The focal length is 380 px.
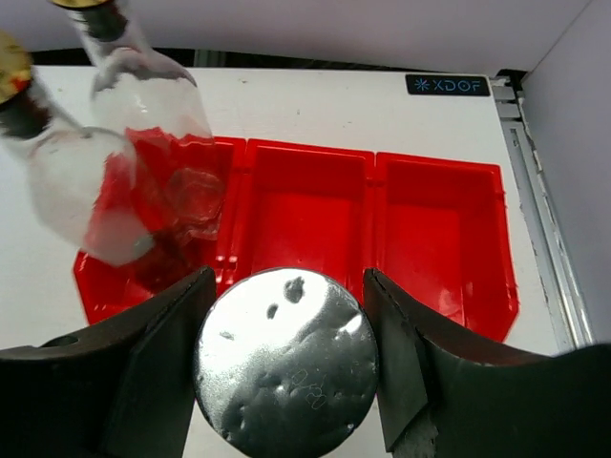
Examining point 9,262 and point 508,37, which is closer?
point 9,262

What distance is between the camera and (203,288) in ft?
0.433

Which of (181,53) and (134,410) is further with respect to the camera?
(181,53)

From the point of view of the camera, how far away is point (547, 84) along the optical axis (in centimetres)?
47.2

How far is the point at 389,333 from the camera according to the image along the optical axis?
0.107 metres

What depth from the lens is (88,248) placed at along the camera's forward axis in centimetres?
23.5

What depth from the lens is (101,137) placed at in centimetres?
20.2

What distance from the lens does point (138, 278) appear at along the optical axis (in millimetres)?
322

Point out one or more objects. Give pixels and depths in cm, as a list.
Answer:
- three-compartment tray [439,238]: 40.3 cm

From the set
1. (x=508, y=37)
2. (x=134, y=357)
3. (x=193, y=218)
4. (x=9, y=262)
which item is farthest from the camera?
(x=508, y=37)

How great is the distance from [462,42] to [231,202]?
36.3cm

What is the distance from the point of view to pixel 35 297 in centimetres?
36.1

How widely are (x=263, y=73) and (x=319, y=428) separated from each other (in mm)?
459

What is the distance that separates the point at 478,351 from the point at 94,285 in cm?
32.1

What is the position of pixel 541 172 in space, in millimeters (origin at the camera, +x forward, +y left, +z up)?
(479, -305, 81)

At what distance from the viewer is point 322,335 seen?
0.101 meters

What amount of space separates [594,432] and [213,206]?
33.2cm

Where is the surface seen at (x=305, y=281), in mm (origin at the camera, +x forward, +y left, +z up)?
(106, 0, -13)
